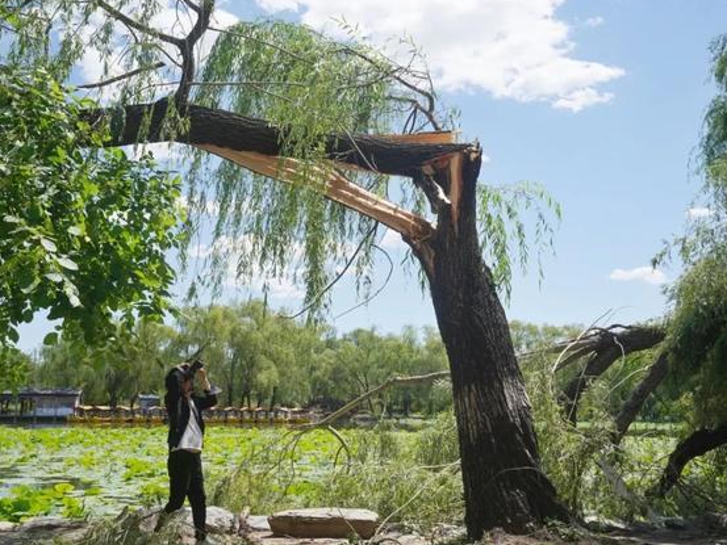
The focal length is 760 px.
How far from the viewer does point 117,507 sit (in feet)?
22.8

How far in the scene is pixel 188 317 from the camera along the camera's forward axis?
5124 mm

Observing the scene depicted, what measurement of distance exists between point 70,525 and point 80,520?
0.27 meters

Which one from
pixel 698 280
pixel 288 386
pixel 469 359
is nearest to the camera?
pixel 469 359

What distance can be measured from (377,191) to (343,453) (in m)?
6.41

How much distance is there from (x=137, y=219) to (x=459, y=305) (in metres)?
2.10

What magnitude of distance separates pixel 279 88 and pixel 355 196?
93 cm

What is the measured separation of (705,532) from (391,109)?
150 inches

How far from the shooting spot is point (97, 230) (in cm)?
444

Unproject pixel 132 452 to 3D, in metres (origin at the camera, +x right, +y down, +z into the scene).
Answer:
(-3.85, 2.99, 12.62)

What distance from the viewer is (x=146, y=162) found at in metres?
5.01

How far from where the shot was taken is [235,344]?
30.5m

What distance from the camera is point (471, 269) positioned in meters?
4.71

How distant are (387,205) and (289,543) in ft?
7.33

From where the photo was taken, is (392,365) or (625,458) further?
(392,365)

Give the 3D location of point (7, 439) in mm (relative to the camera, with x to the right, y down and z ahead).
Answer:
(-7133, 3342, 15185)

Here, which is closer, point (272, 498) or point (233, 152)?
point (233, 152)

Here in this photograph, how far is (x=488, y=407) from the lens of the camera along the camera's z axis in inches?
176

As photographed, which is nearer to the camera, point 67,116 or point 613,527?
point 67,116

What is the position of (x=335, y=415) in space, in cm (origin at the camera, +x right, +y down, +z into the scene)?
(-22, 116, 615)

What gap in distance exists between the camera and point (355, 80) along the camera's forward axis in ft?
15.8

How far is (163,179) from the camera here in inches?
200

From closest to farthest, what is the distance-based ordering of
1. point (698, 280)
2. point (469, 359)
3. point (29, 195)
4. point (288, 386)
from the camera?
1. point (29, 195)
2. point (469, 359)
3. point (698, 280)
4. point (288, 386)
